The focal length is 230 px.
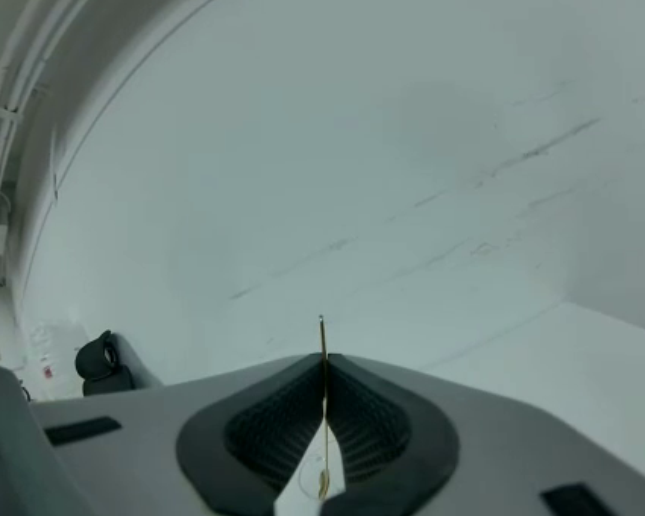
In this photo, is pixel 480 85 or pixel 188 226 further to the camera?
pixel 188 226

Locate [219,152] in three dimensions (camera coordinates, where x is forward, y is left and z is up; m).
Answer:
(0.543, 0.274, 0.275)

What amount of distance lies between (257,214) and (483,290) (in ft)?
1.687

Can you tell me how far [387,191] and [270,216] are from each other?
262 millimetres

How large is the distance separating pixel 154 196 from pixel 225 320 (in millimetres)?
459

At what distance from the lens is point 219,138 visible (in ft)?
1.776

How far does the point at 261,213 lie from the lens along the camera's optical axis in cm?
51.6

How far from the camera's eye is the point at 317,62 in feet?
1.486

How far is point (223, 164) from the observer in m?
0.540

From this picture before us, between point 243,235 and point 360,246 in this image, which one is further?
point 243,235

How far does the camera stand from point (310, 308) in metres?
0.497

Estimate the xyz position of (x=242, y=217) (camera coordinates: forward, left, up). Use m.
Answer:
(0.532, 0.194, 0.096)

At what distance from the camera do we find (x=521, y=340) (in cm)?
37.2

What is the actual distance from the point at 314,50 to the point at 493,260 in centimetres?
64.4

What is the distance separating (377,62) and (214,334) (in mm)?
794

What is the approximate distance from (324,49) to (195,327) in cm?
82.0

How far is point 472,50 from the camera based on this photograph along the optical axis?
13.71 inches

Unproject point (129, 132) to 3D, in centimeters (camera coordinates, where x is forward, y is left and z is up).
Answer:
(67.2, 75.8, 47.4)

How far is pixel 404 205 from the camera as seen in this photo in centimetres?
42.7

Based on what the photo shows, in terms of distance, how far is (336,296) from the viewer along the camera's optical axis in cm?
47.9

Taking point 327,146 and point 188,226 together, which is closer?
point 327,146
